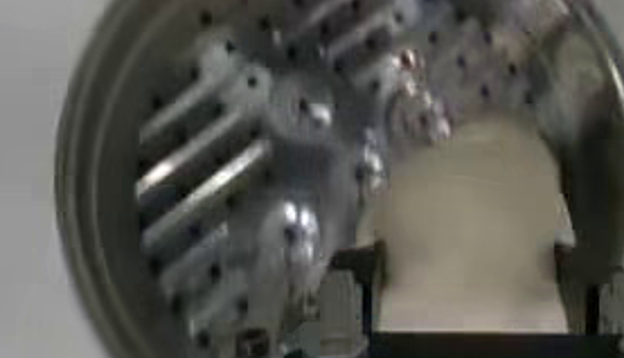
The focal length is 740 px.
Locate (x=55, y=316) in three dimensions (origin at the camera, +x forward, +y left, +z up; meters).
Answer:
(0.547, 0.169, -0.090)

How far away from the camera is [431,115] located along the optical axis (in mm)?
435

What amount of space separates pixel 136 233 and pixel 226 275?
0.169 ft

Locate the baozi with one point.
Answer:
(469,212)

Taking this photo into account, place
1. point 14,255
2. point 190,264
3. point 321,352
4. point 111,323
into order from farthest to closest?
point 14,255
point 190,264
point 111,323
point 321,352

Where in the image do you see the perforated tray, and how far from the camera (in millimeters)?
(226, 179), 420 millimeters

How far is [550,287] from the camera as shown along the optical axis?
23.3 cm

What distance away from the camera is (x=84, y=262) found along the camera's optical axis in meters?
0.360

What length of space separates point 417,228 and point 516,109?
21.7 cm

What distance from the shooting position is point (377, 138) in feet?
1.414

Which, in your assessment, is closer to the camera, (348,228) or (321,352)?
(321,352)

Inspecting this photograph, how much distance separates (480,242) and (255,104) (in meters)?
0.217

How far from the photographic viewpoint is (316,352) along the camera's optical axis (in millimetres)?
156

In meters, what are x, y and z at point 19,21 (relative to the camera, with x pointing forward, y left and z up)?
(0.565, 0.209, 0.116)

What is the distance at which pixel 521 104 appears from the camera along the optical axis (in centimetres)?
43.1

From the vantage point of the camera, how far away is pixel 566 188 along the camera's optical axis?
15.86 inches

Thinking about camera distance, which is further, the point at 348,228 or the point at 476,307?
the point at 348,228

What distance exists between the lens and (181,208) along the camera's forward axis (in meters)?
0.415

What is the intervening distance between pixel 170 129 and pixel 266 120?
0.052 meters
